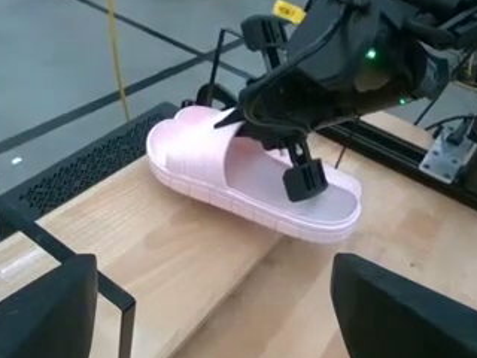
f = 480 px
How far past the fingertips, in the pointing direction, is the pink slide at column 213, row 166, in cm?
37.9
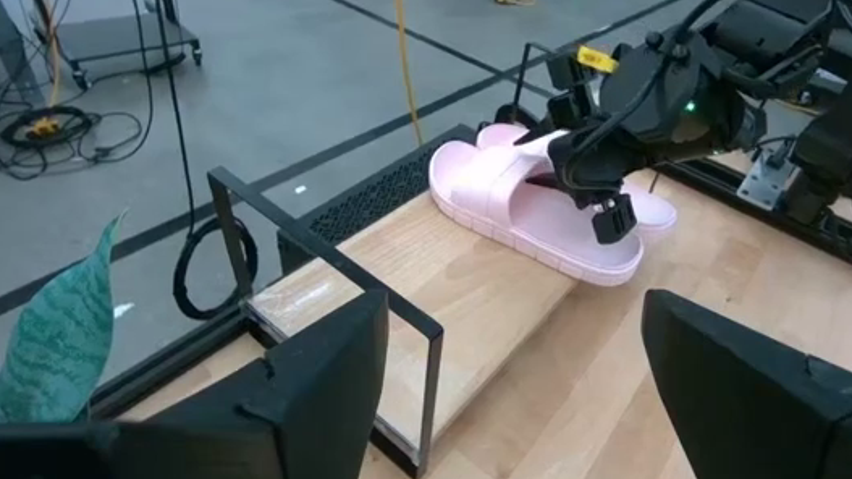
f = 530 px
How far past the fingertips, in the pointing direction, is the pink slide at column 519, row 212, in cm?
42.4
